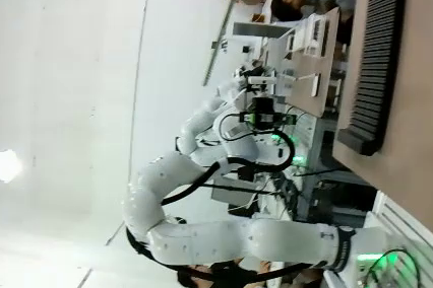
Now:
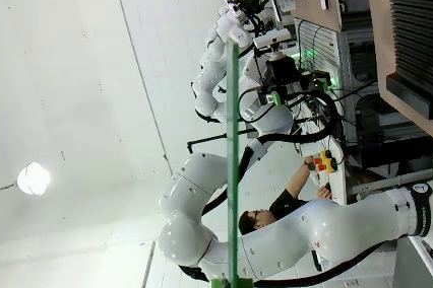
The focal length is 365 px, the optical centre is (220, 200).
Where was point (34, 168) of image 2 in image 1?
[8, 155]
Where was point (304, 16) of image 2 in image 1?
[295, 102]
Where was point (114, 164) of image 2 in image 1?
[78, 189]
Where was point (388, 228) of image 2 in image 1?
[311, 249]
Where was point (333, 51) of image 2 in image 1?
[309, 134]
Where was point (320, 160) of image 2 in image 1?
hidden
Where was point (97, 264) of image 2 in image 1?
[31, 270]
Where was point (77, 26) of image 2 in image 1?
[95, 49]
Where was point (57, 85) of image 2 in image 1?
[56, 95]
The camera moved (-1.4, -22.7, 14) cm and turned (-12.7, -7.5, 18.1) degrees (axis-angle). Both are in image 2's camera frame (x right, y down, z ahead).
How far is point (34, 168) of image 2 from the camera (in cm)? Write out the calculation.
Match in image 1: (8, 155)
Lens distortion: too large to triangulate
Depth by eye ≈ 316.0 cm
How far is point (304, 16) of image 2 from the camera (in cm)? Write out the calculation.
Match in image 1: (295, 102)
Lens distortion: too large to triangulate
Depth by eye ≈ 197.7 cm
